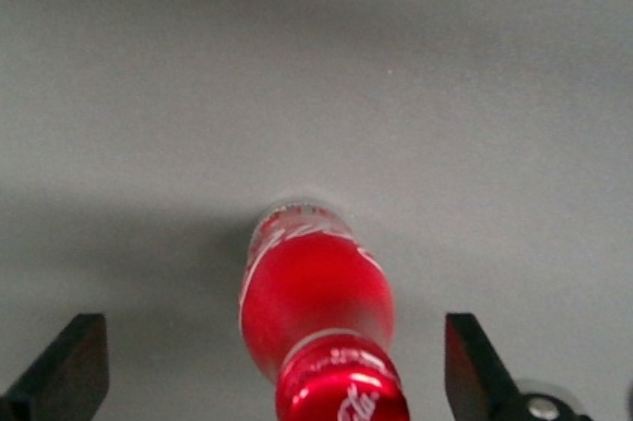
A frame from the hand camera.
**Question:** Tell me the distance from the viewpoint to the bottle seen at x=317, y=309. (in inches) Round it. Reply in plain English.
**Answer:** The depth is 6 in.

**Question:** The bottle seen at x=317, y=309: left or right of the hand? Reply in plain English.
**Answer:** Going by the photo, right.

